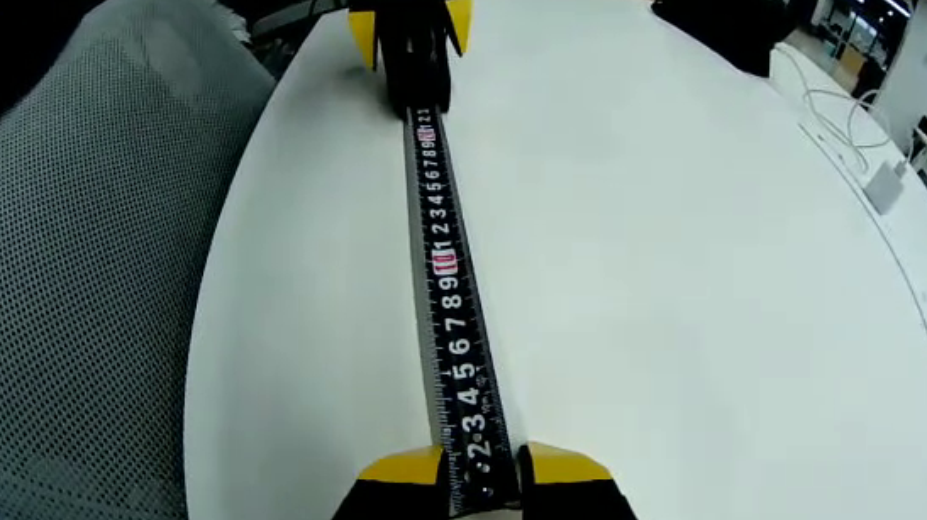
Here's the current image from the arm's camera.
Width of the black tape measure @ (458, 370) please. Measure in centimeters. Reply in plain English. A gripper closing on the black tape measure @ (458, 370) needs an opening of about 2.4 cm.
